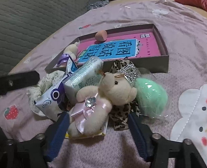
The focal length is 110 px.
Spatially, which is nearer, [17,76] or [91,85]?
[17,76]

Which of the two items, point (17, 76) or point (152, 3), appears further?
point (152, 3)

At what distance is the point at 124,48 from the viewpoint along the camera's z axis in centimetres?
29.6

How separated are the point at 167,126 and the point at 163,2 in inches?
34.21

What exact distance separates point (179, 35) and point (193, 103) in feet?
0.796

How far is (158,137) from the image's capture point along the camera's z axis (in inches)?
2.89

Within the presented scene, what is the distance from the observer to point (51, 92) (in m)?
0.145

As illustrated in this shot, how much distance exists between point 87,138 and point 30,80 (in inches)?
4.30

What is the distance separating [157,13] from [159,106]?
20.84 inches

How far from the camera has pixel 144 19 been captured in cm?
39.9

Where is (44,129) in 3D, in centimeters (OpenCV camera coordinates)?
(-11.1, 8.8, 18.2)

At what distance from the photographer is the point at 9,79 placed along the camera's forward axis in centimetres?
8.4

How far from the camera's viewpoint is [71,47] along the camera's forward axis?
0.311 m

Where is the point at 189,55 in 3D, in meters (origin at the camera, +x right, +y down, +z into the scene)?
(0.198, -0.065, 0.201)

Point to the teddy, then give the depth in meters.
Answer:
[101,94], 0.142 meters

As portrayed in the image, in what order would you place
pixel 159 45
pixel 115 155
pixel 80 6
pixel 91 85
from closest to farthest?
pixel 115 155, pixel 91 85, pixel 159 45, pixel 80 6

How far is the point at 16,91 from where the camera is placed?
1.027ft

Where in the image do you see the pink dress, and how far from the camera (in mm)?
(80, 116), 138 mm

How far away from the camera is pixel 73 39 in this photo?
0.499 m
